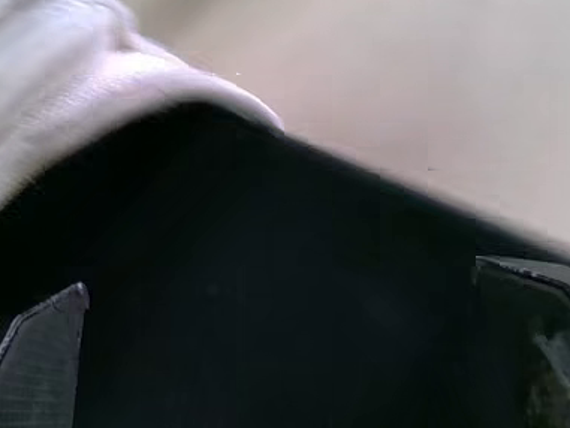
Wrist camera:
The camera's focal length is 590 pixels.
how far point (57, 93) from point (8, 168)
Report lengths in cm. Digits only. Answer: 1.6
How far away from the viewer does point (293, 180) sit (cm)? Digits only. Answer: 13.1
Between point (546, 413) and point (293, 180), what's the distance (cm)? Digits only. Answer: 6.9
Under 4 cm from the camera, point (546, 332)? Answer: No.
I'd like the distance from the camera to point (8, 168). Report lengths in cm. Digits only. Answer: 9.3
